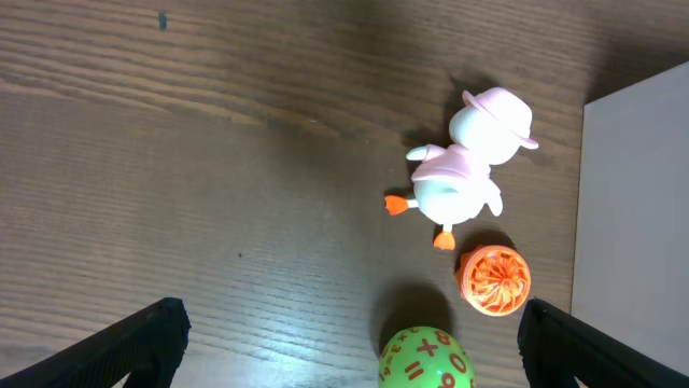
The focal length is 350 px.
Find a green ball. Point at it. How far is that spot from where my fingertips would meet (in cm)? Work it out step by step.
Where the fingertips would meet: at (343, 318), depth ≈ 9.5 cm
Green ball: at (424, 359), depth ≈ 22.0 cm
Forward = object depth - fingertip depth = 22.0 - 9.5 = 12.5 cm
Right of the fingertips ≈ 5.0 cm
Down from the fingertips ≈ 7.0 cm
Straight-line distance = sqrt(forward^2 + right^2 + down^2) = sqrt(12.5^2 + 5.0^2 + 7.0^2) = 15.2 cm
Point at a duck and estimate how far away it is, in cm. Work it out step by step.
Position in the image: (455, 188)
Edges: (428, 218), (516, 97)
Size in pixels = sqrt((516 - 428)^2 + (218 - 97)^2) = 150 px
Physical size ≈ 10.2 cm
Distance from the camera = focal length * physical size / size in pixels = 350 * 10.2 / 150 = 23.8 cm
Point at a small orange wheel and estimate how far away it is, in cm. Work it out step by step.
Position in the image: (493, 276)
Edges: (458, 281), (530, 281)
Size in pixels = 530 - 458 = 72 px
Physical size ≈ 5.3 cm
Distance from the camera = focal length * physical size / size in pixels = 350 * 5.3 / 72 = 25.8 cm
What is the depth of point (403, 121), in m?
0.285
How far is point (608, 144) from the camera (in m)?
0.264
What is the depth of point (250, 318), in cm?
27.0
